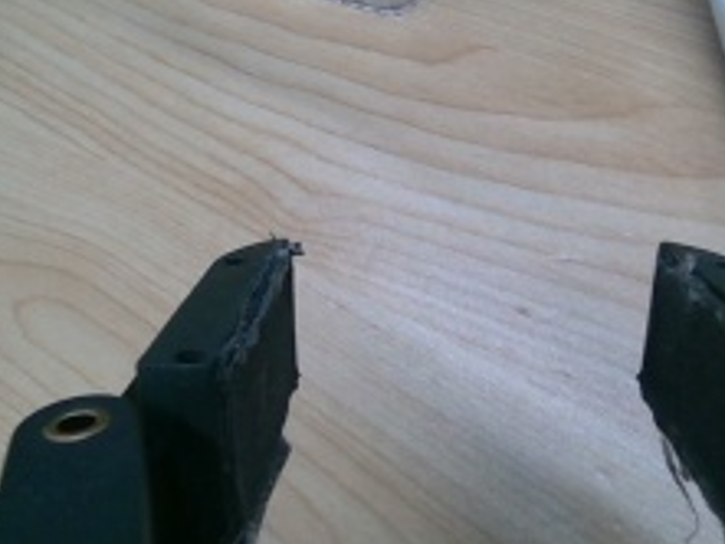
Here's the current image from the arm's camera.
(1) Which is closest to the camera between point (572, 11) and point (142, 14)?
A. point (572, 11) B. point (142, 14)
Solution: A
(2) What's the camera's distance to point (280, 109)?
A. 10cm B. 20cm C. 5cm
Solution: B
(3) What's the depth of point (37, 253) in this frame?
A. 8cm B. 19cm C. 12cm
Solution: B
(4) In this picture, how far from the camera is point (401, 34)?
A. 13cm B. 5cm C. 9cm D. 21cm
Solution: D
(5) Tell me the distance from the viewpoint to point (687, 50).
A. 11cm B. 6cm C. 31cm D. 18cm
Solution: D
